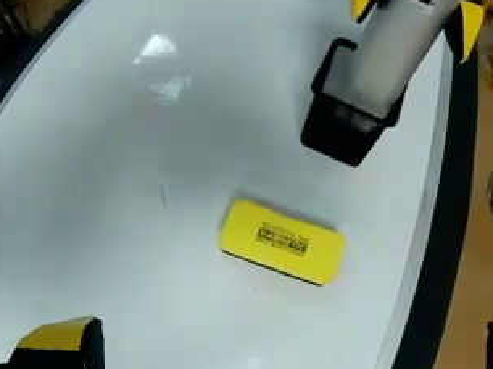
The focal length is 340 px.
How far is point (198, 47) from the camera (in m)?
0.409
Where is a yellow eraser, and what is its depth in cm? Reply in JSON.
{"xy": [263, 236], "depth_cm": 29.9}
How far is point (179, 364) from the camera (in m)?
0.271
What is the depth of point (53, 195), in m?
0.314
